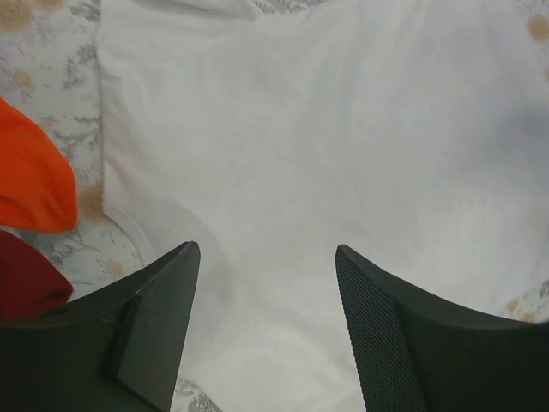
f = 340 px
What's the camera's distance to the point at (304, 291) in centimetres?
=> 36.7 cm.
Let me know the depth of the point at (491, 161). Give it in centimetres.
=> 43.2 cm.
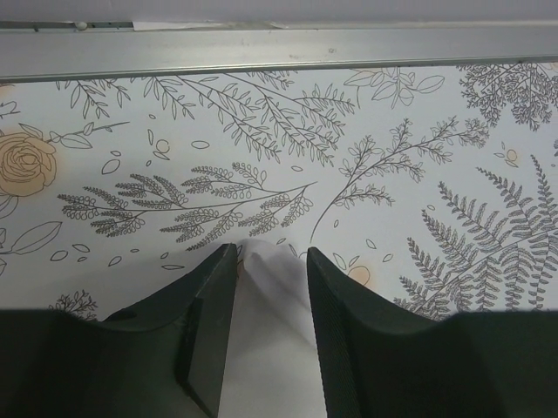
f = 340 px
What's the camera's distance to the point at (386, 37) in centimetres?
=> 19.8 cm.
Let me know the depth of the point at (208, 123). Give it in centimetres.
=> 15.8 cm.
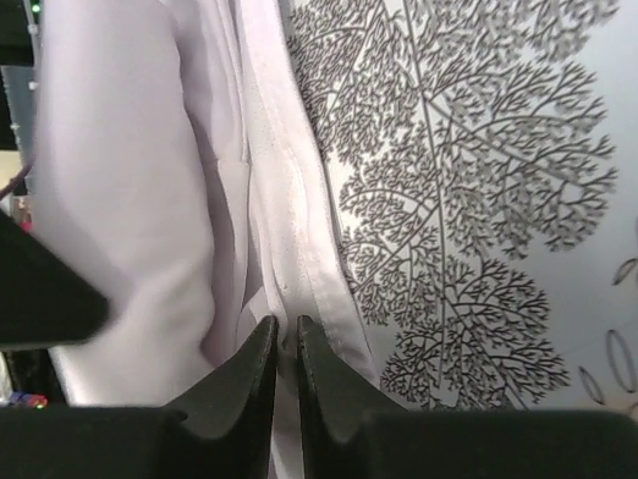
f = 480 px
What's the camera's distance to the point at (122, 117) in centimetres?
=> 12.8 cm.
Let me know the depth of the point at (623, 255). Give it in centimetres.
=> 7.7 cm.
